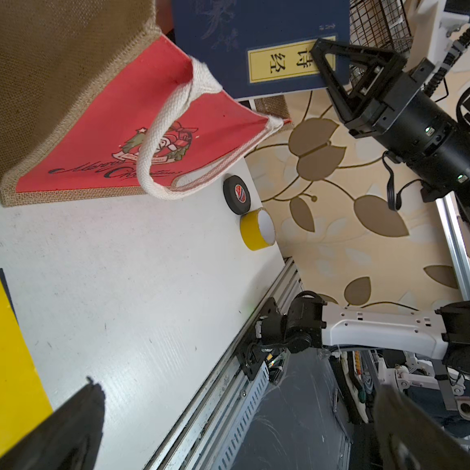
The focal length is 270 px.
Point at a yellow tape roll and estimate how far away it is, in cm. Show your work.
Location: (258, 233)
Endpoints: (251, 211), (263, 247)
Size in the image = sqrt((263 - 251)**2 + (247 - 211)**2) = 38 px
Physical size ~ 8.4 cm
Depth = focal length * physical size / size in the image = 270 * 8.4 / 38 = 59.7 cm
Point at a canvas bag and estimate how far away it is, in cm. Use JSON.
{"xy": [95, 111], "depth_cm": 21.1}
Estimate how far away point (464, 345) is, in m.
0.409
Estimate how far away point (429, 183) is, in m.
0.315
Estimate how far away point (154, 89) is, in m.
0.209
